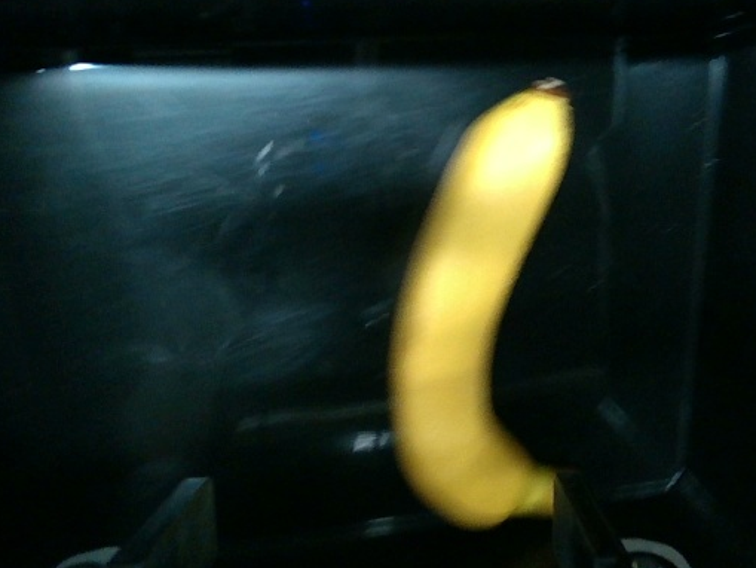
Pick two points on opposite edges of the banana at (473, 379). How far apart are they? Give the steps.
Actual size ≈ 17.4 cm
Opposite edges: (465, 527), (488, 111)
Size in the image = √((488 - 465)² + (527 - 111)²) = 417 px
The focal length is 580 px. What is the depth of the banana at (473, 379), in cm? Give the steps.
Depth = focal length · actual size / size in the image = 580 · 17.4 / 417 = 24.2 cm
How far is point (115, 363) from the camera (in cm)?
23.2
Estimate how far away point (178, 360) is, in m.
0.24
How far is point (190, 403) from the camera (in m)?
0.24
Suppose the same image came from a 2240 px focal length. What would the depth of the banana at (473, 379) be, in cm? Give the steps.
Depth = focal length · actual size / size in the image = 2240 · 17.4 / 417 = 93.5 cm
